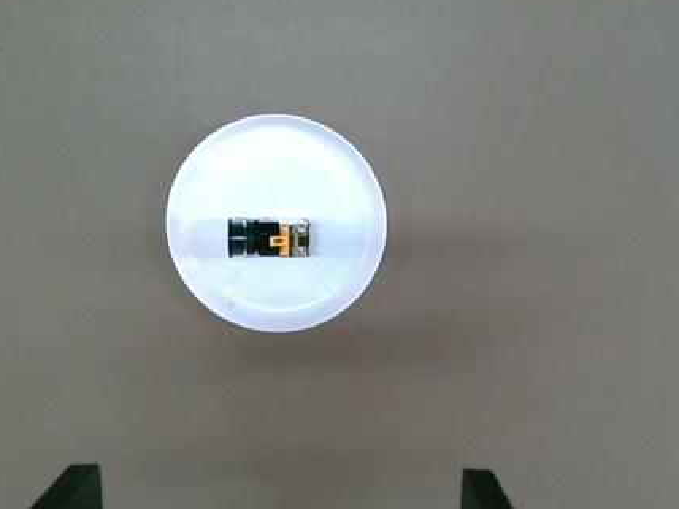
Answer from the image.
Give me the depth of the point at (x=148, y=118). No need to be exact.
Around 20in.
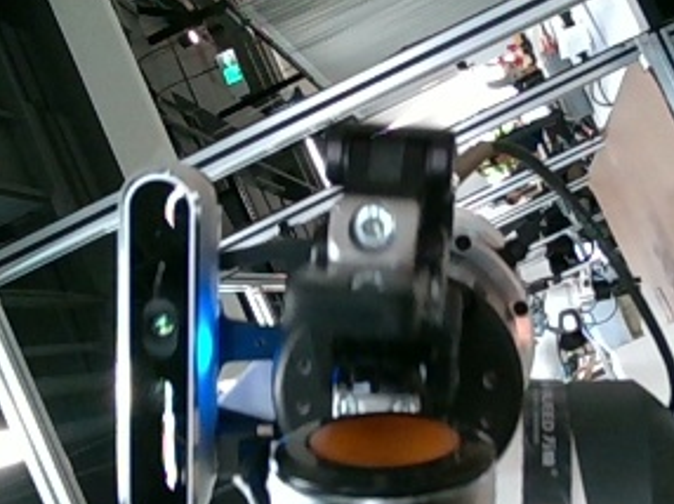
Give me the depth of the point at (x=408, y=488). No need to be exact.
Around 5in.
